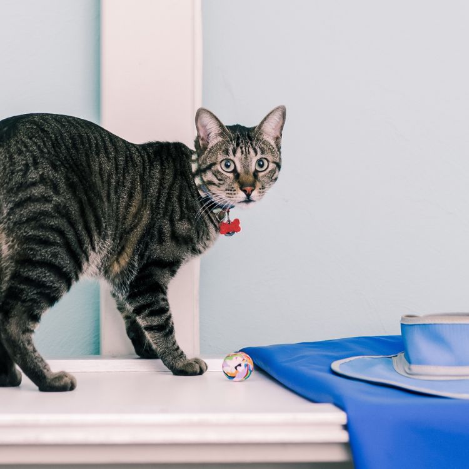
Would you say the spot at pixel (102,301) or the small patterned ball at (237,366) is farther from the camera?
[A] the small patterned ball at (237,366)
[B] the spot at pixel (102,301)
[B] the spot at pixel (102,301)
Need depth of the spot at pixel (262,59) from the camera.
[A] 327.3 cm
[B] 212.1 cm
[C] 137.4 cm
[C] 137.4 cm
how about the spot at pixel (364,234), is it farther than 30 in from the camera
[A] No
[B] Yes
[B] Yes
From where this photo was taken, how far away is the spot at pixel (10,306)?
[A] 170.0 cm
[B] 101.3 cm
[B] 101.3 cm
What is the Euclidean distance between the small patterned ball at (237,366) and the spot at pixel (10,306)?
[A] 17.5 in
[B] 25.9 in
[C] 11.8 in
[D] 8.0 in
[C] 11.8 in
